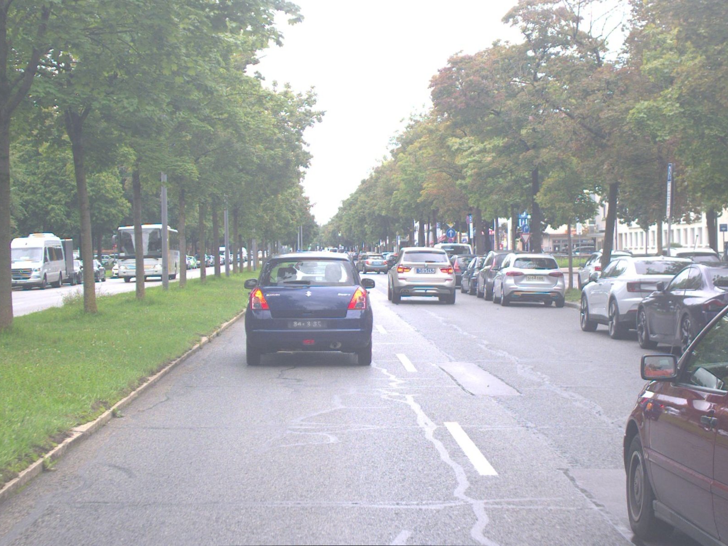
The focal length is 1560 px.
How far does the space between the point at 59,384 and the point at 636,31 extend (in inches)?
1281

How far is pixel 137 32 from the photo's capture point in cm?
2294

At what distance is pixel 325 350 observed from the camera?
19555 millimetres

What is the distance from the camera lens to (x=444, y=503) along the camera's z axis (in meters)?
9.51

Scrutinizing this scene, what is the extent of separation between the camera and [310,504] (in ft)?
30.7

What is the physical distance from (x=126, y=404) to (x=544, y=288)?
30.7m

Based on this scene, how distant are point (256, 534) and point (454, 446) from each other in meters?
4.04

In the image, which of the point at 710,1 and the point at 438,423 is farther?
the point at 710,1

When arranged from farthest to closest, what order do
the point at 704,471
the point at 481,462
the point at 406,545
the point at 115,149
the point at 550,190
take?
the point at 550,190 → the point at 115,149 → the point at 481,462 → the point at 406,545 → the point at 704,471

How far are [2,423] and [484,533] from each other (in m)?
4.36

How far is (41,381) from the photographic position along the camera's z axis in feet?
48.1

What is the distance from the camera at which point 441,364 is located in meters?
20.9

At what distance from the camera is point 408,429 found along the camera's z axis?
1339 centimetres

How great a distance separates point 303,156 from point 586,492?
5370 centimetres

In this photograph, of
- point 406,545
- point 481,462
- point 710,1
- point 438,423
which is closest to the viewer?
point 406,545

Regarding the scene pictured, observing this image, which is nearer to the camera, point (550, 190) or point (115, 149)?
point (115, 149)

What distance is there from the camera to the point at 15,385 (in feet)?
47.3

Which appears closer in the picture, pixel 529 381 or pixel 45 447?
pixel 45 447

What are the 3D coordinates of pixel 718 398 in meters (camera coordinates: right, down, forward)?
(1.57, 0.55, 6.92)

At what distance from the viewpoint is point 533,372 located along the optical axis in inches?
776

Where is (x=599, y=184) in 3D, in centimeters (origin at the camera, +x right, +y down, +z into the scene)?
(763, -287, 5058)

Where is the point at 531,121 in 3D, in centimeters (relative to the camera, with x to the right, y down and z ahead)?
(606, -544, 5634)

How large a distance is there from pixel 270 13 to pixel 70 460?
29.9ft
